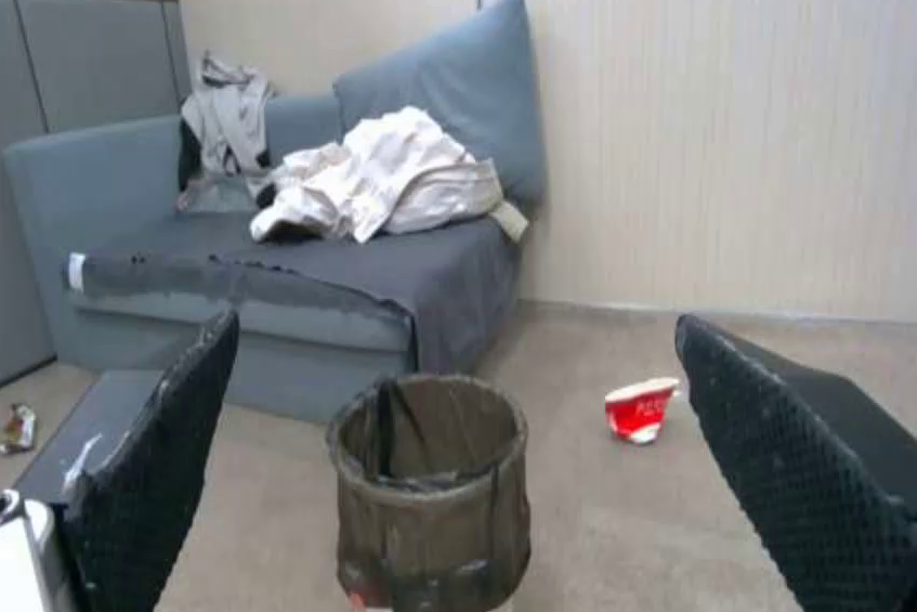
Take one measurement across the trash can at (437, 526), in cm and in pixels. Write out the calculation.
Real size ≈ 22.9 cm
Opposite edges: (339, 529), (529, 524)
Size in the image = √((529 − 339)² + (529 − 524)²) = 190 px
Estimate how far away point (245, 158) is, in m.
1.872
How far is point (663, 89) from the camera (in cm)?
140.4
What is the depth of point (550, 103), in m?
1.540
